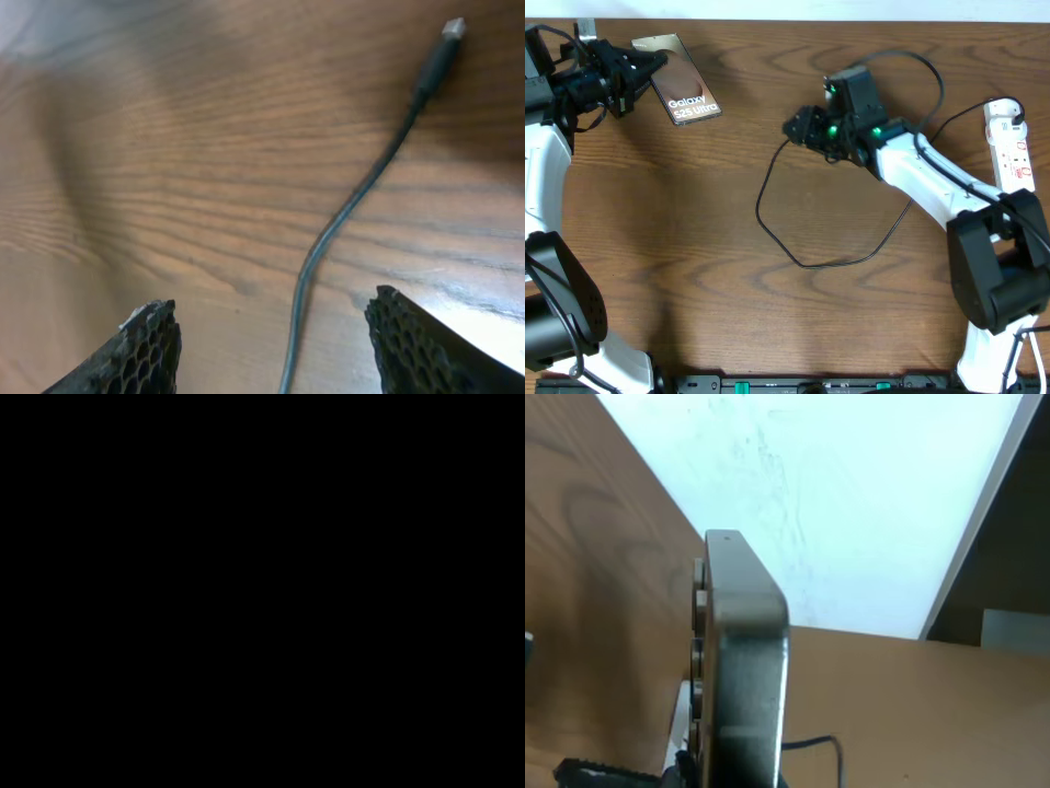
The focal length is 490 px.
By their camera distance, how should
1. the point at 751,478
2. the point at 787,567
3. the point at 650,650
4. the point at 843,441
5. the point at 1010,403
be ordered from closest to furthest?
the point at 1010,403, the point at 843,441, the point at 751,478, the point at 650,650, the point at 787,567

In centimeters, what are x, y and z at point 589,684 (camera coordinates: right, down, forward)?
(-19.9, 9.4, 46.8)

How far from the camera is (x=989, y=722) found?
1009mm

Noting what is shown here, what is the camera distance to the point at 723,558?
3.66 inches

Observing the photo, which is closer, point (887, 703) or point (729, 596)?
point (729, 596)

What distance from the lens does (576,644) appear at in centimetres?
44.2

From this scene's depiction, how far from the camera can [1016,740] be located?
989 mm

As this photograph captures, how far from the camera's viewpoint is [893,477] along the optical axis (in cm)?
50.2

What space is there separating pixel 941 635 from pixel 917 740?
0.229 metres

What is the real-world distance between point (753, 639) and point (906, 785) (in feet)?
3.400

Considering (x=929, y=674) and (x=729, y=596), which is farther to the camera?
(x=929, y=674)

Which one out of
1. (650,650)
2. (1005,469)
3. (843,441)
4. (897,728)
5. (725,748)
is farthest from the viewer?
(897,728)

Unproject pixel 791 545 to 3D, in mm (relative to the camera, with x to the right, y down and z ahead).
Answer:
(4, -65, 708)

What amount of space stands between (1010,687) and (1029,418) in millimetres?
744

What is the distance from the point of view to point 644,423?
47.1 cm

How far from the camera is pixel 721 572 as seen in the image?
0.083m

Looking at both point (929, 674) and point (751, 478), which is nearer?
point (751, 478)

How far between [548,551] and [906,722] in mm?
845

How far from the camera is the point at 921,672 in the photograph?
106.7 cm

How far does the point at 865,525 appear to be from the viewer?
2.005 ft

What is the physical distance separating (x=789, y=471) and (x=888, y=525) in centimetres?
15.2

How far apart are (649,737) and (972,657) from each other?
2.361 ft

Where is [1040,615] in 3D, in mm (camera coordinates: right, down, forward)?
(520, 53, 1066)
